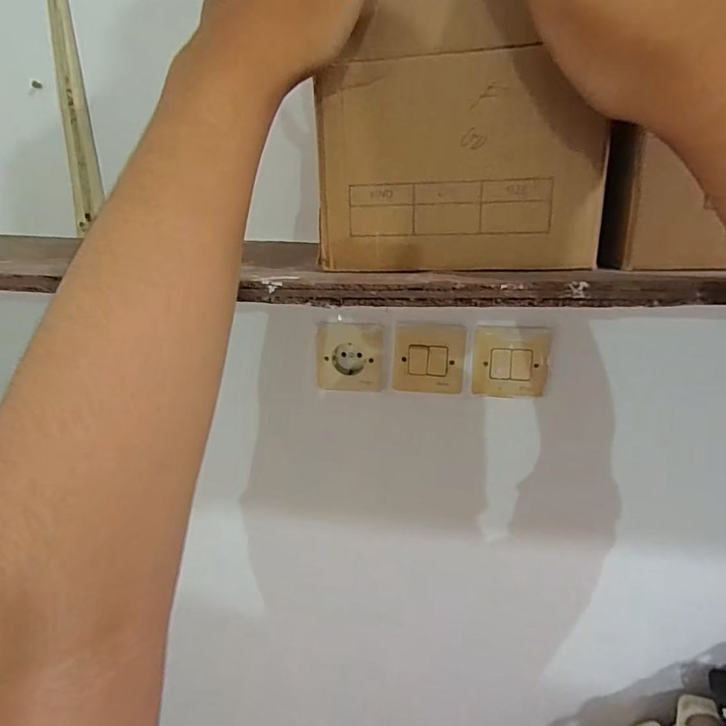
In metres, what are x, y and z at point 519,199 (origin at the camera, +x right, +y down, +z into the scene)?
(0.076, -0.080, 0.238)

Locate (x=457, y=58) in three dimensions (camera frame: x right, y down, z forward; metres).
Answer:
(0.043, -0.138, 0.221)

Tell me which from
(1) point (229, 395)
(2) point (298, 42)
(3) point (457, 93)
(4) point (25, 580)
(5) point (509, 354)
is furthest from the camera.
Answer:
(1) point (229, 395)

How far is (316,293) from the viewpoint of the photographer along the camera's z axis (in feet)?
0.704

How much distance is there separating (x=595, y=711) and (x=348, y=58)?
0.823 m

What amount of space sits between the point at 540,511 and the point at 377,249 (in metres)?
0.470

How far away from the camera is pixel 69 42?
0.501 m

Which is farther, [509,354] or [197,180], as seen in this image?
[509,354]

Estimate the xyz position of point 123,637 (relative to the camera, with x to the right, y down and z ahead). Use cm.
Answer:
(-7.6, 8.7, 15.5)

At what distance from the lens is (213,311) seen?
0.181 meters

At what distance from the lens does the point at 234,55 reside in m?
0.180

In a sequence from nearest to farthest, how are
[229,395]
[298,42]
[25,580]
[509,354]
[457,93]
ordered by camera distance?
[25,580] → [298,42] → [457,93] → [509,354] → [229,395]

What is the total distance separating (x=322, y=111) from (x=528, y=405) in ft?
1.351

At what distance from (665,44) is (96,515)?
9.21 inches

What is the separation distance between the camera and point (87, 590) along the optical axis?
0.144 m

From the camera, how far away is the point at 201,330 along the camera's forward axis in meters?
0.177

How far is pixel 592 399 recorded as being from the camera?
1.767 ft

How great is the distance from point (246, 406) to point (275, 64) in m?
0.477

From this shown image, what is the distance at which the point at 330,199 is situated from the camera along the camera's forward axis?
249mm

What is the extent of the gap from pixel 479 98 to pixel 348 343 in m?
0.357

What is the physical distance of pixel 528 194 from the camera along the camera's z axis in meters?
0.237

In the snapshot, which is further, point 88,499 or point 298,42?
point 298,42

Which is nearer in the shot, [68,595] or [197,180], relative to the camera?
[68,595]
